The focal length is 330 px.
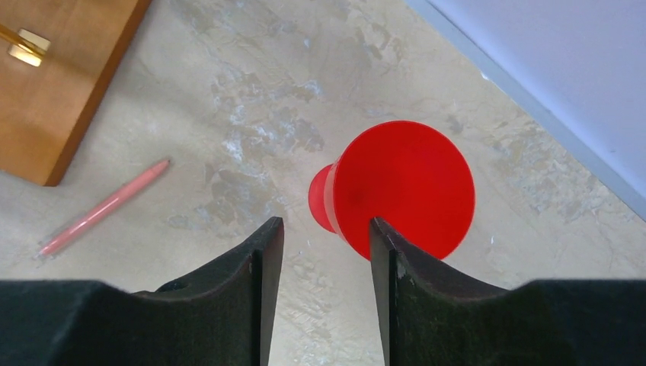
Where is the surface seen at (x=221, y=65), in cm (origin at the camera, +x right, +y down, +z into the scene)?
(-10.7, -12.3, 32.8)

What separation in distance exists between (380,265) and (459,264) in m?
0.283

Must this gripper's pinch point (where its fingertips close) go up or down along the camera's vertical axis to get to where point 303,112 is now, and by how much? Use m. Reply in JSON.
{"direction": "up", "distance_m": 0.093}

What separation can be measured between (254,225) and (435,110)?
22.9cm

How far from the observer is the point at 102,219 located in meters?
0.309

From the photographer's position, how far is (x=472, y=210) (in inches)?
7.47

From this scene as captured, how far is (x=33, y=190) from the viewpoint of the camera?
300 millimetres

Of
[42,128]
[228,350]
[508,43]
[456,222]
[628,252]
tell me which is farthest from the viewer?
[628,252]

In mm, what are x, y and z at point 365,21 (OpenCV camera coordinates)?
(39, -178, 352)

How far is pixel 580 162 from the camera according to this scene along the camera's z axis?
1.302ft

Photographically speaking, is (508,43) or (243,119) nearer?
(243,119)

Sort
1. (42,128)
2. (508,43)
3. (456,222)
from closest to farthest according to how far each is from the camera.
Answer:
(456,222) → (42,128) → (508,43)

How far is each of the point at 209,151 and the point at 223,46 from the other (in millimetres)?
106

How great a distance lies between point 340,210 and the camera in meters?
0.179

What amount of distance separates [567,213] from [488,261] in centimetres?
11.8

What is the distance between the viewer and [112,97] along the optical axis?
0.311m

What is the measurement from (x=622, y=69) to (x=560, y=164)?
0.117m

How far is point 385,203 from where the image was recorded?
0.626 ft

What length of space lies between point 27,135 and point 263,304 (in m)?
0.309

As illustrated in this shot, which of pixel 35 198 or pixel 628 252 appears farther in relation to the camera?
pixel 628 252

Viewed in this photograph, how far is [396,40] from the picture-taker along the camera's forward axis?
14.08 inches

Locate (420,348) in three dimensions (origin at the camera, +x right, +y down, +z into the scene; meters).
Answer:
(0.019, 0.034, 0.070)

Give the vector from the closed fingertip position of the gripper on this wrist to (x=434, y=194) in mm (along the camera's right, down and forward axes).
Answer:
(64, -12, 45)

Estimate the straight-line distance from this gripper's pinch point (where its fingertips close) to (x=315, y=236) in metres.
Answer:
0.195

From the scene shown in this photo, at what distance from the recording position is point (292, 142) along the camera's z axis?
1.110 ft

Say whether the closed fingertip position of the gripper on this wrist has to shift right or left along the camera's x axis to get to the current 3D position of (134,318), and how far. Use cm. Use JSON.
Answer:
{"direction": "left", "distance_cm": 2.4}
